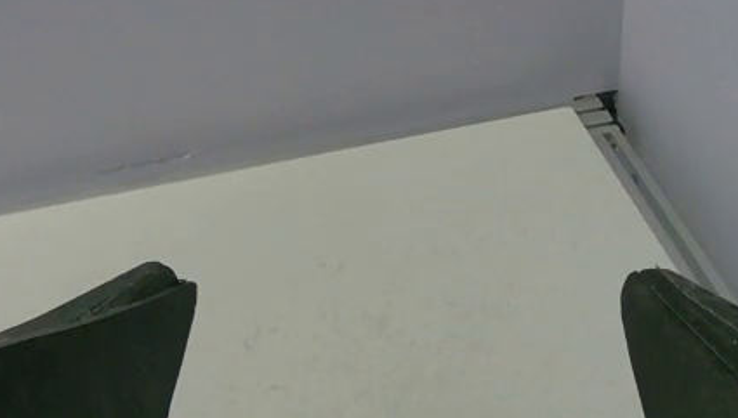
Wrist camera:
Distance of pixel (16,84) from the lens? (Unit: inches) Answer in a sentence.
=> From the viewpoint of this photo, pixel (16,84) is 29.6 inches away.
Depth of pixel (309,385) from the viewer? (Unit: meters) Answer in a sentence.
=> The distance from the camera to pixel (309,385) is 0.547 meters.
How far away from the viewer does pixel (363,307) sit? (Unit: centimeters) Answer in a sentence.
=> The estimated depth of pixel (363,307) from the camera is 60.0 centimeters.
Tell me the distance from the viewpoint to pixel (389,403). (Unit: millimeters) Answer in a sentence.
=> From the lens, pixel (389,403) is about 525 millimeters away.
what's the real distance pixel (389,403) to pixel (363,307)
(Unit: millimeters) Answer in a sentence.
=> Measured point to point, pixel (389,403) and pixel (363,307) are 96 millimeters apart.
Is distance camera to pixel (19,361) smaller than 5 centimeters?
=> nope
